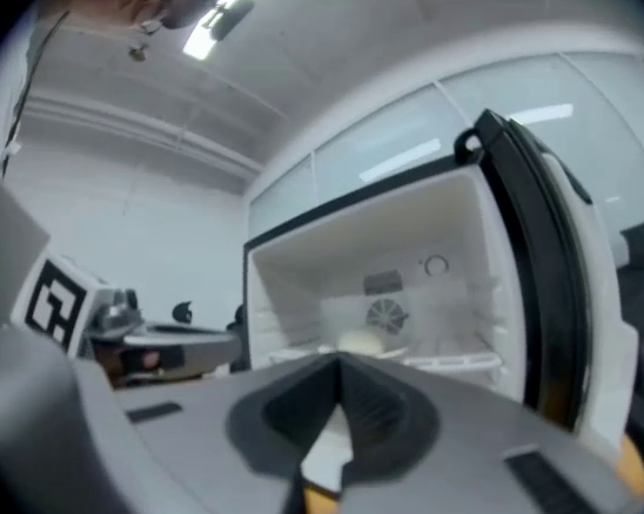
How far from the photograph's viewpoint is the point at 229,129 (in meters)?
1.963

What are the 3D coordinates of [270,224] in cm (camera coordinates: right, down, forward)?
(-49.7, -31.5, 169.2)

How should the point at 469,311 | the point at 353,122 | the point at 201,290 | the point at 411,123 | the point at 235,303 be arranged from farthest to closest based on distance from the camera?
the point at 235,303 > the point at 201,290 > the point at 353,122 > the point at 411,123 > the point at 469,311

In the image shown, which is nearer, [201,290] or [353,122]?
[353,122]

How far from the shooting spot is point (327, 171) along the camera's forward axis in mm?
1286

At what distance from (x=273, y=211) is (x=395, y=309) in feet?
5.268

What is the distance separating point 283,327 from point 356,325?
16.5 cm

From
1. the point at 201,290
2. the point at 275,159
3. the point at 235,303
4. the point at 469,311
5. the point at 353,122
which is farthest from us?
the point at 275,159

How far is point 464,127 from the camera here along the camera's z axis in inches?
25.81

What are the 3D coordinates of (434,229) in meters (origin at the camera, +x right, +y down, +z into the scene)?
(0.172, -0.045, 0.241)

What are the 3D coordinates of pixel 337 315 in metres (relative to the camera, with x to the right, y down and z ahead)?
(0.038, 0.144, 0.420)

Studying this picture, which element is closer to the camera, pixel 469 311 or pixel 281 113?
pixel 469 311

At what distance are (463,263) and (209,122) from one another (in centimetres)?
282.5

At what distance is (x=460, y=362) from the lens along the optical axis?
0.139 m

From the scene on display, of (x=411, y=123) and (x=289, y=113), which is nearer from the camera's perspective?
(x=411, y=123)

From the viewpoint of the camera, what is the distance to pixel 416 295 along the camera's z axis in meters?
0.319

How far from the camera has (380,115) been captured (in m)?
1.047

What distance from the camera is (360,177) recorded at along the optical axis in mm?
1069

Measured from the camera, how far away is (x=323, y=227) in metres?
0.241

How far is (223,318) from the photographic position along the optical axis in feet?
5.032

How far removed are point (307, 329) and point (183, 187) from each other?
7.198 ft

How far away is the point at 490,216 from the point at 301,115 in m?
2.266

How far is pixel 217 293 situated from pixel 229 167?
1.452m
